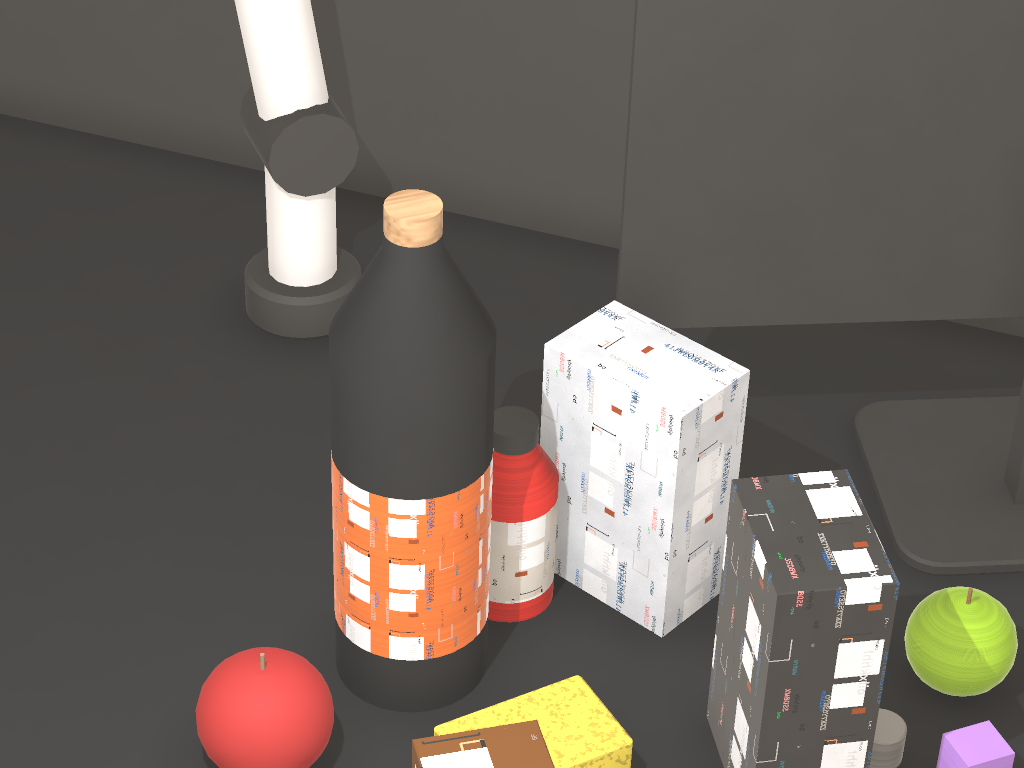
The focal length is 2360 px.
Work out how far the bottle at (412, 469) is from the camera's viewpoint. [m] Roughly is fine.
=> approx. 1.2 m
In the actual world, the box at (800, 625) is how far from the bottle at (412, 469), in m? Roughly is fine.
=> approx. 0.2 m
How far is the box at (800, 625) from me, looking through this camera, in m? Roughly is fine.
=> approx. 1.2 m
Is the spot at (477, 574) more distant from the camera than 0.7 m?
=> yes
